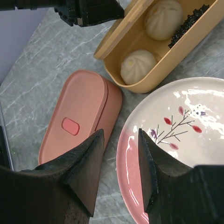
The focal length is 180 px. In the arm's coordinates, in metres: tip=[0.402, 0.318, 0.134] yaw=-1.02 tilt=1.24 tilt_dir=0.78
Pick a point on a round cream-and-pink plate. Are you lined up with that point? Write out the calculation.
Round cream-and-pink plate: pixel (216, 135)
Going straight down, the gripper lands at: (171, 146)
Error right in the picture ≈ 0.055 m
Error up in the picture ≈ 0.009 m
Picture right, in the arm's axes = (cos(yaw), sin(yaw)) = (cos(-1.02), sin(-1.02)) = (0.523, -0.852)
Picture up, in the arm's axes = (-sin(yaw), cos(yaw)) = (0.852, 0.523)
Move = error right × picture right + error up × picture up = 0.055 × (0.523, -0.852) + 0.009 × (0.852, 0.523) = (0.036, -0.042) m
Target = tip + move = (0.402, 0.318) + (0.036, -0.042) = (0.438, 0.276) m
Length of the move = √(0.036² + (-0.042)²) = 0.055 m
Lined up (within 0.02 m)? 0.055 ≥ 0.02, so no
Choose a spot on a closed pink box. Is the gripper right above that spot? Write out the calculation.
Closed pink box: pixel (79, 123)
Going straight down, the gripper lands at: (171, 146)
Error right in the picture ≈ -0.131 m
Error up in the picture ≈ 0.038 m
Picture right, in the arm's axes = (cos(yaw), sin(yaw)) = (cos(-1.02), sin(-1.02)) = (0.523, -0.852)
Picture up, in the arm's axes = (-sin(yaw), cos(yaw)) = (0.852, 0.523)
Move = error right × picture right + error up × picture up = -0.131 × (0.523, -0.852) + 0.038 × (0.852, 0.523) = (-0.036, 0.131) m
Target = tip + move = (0.402, 0.318) + (-0.036, 0.131) = (0.366, 0.449) m
Length of the move = √((-0.036)² + 0.131²) = 0.136 m
Lined up (within 0.02 m)? 0.136 ≥ 0.02, so no
